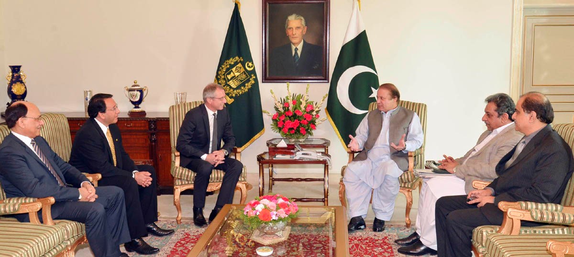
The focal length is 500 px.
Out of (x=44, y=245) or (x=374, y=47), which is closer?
(x=44, y=245)

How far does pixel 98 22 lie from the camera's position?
20.2 ft

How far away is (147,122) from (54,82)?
1689mm

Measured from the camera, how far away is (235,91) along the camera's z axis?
19.4 feet

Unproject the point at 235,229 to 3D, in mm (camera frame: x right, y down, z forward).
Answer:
(-338, 663, 3268)

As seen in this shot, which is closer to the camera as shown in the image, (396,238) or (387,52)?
(396,238)

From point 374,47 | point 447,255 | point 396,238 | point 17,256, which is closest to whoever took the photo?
point 17,256

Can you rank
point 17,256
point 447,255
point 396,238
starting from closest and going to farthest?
point 17,256 → point 447,255 → point 396,238

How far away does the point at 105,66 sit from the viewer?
621 centimetres

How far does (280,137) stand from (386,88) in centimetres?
175

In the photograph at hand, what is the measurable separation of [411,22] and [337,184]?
2159mm

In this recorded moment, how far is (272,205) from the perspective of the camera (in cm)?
309

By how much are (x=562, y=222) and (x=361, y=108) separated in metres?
3.17

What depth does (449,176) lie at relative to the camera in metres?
3.99

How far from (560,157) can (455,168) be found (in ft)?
3.39

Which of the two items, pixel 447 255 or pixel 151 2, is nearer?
pixel 447 255

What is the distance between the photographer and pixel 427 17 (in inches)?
236

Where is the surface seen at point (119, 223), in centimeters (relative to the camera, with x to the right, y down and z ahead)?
(-123, 70, 364)

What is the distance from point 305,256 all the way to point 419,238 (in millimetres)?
1524

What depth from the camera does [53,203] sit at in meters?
3.17

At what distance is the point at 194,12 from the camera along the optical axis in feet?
20.0

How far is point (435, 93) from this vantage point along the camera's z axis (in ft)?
20.0

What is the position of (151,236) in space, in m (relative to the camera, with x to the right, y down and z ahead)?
(-1.17, 0.93, 4.29)
